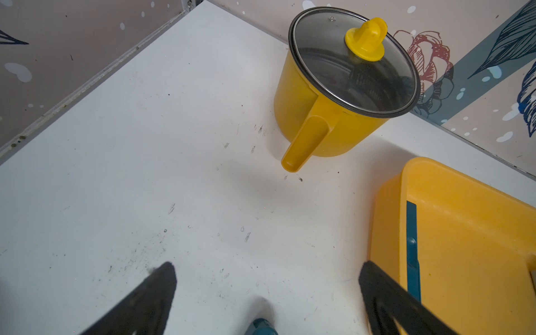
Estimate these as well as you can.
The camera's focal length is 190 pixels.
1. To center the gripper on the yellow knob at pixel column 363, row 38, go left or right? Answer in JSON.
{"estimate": "right"}
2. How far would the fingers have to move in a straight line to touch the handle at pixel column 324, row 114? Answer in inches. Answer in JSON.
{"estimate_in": 5.7}
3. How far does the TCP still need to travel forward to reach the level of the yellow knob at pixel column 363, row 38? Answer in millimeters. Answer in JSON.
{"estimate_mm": 174}
